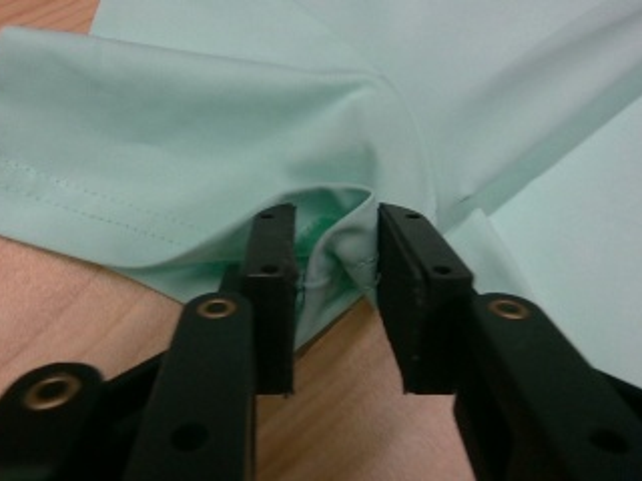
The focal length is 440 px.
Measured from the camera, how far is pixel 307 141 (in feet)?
0.356

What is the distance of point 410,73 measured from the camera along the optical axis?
0.129m

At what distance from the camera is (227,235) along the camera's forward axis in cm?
9.7

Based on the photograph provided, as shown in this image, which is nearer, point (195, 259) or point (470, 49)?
point (195, 259)

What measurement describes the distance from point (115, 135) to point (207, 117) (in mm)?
22

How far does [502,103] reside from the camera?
5.05 inches

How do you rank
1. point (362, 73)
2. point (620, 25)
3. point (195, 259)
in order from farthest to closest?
point (620, 25)
point (362, 73)
point (195, 259)

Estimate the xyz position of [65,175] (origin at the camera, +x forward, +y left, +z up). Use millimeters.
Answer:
(98, 59, 15)

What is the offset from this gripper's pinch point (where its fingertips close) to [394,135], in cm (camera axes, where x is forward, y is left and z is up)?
(0.0, -1.4, 2.9)

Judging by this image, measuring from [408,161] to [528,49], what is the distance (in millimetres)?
65

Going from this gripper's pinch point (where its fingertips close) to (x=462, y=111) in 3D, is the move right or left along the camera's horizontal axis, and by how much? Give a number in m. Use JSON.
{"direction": "right", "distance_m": 0.035}

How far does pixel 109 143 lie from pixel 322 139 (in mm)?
51

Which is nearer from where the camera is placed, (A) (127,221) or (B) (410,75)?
(A) (127,221)

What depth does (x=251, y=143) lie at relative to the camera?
10.7 centimetres

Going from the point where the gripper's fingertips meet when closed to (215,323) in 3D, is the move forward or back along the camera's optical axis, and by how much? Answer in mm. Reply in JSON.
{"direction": "back", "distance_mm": 46}

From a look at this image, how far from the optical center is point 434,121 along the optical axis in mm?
122

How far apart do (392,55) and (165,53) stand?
2.58 inches

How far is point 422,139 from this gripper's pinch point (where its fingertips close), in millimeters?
37

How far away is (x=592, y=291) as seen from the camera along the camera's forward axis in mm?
109

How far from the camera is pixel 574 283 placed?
0.356 feet

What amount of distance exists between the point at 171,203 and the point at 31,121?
0.128 feet

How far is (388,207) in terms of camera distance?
0.325 ft

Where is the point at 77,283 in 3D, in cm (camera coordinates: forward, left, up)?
(10.5, 6.0, -1.1)

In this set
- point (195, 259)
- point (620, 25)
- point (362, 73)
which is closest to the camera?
point (195, 259)

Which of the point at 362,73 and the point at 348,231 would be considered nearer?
the point at 348,231

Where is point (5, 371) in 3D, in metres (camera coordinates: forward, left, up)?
(0.095, 0.072, -0.030)

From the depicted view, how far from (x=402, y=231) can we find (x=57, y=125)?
84mm
